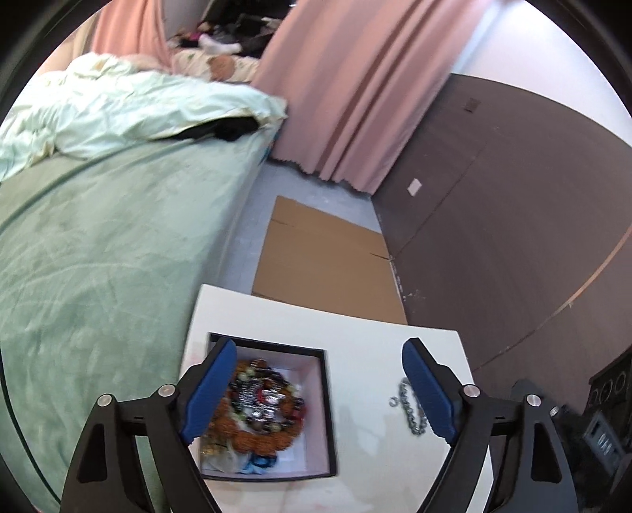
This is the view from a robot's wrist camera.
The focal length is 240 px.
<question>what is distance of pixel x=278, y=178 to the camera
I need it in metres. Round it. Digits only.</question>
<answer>1.42</answer>
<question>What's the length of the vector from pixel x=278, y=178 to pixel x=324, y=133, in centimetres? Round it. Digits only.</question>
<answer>41</answer>
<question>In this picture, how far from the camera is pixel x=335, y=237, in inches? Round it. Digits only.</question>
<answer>49</answer>
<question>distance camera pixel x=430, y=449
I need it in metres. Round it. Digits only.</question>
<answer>0.23</answer>
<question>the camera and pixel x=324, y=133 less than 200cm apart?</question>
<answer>yes</answer>
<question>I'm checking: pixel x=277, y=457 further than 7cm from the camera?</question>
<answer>yes</answer>
